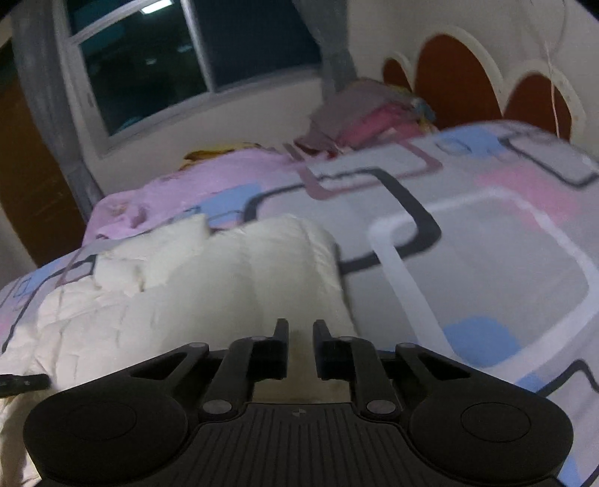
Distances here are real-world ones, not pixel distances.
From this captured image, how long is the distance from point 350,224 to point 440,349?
0.210m

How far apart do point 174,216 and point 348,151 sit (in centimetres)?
91.9

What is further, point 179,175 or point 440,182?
point 179,175

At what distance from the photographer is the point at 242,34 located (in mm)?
1351

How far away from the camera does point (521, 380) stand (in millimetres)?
155

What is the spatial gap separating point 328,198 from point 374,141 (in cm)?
90.4

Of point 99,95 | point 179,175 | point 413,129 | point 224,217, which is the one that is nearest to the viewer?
point 224,217

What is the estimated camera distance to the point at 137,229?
51.7cm

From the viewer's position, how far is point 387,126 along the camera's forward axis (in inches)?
45.72

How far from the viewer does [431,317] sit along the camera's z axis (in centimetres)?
23.2

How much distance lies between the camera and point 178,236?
367mm

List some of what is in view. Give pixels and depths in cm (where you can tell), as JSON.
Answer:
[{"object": "pink blanket", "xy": [179, 187], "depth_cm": 71.8}, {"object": "brown-and-cream flower-shaped headboard", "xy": [460, 82], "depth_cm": 94.8}, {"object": "dark window", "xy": [195, 63]}, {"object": "bed", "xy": [486, 244], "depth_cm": 27.9}]

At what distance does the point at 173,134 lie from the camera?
1590mm

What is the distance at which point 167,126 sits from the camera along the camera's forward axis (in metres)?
1.552

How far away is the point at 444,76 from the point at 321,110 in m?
0.759

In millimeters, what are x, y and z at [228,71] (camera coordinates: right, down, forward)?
(-475, -1218, 1484)

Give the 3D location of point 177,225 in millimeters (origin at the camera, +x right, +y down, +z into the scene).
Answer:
(-183, -49, 385)

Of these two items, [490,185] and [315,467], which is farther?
[490,185]
